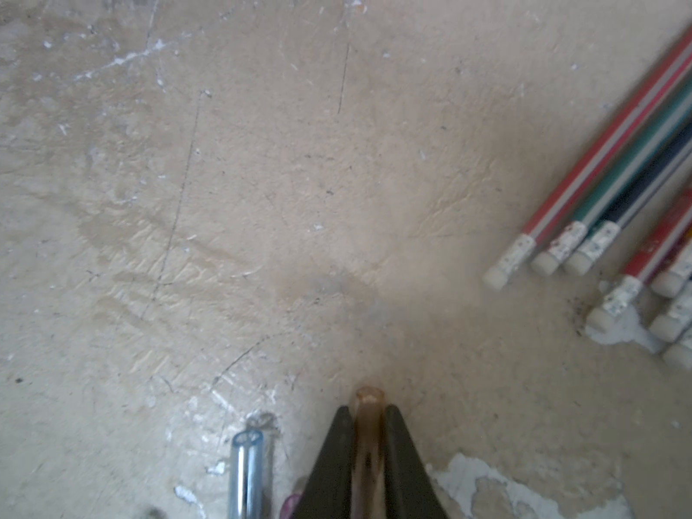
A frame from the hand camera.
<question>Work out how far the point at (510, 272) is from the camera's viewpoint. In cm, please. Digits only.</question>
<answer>9.5</answer>
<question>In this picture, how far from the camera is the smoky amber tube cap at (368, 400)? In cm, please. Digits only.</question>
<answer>9.6</answer>
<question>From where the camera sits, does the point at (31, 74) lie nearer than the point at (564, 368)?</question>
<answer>no</answer>
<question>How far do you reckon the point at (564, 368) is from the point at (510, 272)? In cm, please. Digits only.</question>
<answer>3.6</answer>
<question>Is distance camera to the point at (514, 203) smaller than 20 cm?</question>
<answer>yes</answer>
